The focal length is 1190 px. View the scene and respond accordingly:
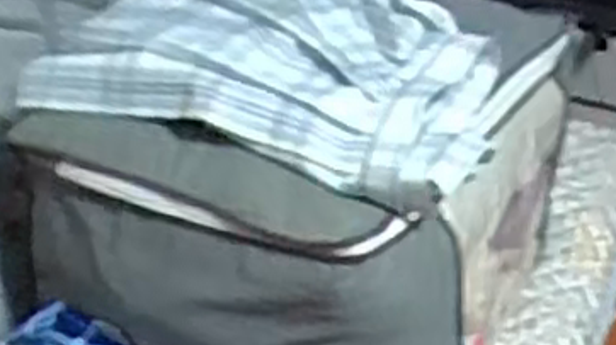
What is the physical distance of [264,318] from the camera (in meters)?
0.99

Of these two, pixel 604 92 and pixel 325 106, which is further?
pixel 604 92

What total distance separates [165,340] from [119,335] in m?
0.05

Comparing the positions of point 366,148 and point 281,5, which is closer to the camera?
point 366,148

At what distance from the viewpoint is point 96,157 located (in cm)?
102.7

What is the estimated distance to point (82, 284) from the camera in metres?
1.05

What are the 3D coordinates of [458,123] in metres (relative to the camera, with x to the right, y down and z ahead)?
(0.139, -0.045, 1.107)

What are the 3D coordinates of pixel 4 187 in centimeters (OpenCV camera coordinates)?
(-30.9, 1.6, 120.7)

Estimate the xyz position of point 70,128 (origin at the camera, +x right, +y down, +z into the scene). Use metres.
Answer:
(-0.207, -0.038, 1.038)

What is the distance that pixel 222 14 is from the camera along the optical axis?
3.590ft

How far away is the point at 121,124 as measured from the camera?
103.1 cm

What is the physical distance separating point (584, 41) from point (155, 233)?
38.80 inches

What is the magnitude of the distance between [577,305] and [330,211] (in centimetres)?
56.3

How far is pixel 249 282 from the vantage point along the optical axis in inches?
38.88

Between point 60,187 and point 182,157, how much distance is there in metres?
0.12

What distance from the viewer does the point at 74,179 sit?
102.9 centimetres

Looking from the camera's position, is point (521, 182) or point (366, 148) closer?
point (366, 148)

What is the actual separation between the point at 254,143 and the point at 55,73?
196 millimetres

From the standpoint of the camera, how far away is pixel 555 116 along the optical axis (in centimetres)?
129.2

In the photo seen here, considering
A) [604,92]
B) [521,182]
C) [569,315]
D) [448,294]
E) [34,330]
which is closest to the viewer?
[448,294]

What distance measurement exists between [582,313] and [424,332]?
20.43 inches

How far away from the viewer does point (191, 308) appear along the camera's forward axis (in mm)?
1013

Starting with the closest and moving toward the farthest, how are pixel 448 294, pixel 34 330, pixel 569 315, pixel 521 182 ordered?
pixel 448 294
pixel 34 330
pixel 521 182
pixel 569 315
